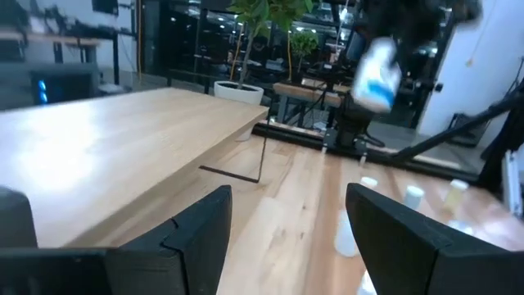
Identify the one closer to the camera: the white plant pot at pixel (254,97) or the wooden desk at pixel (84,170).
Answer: It's the wooden desk.
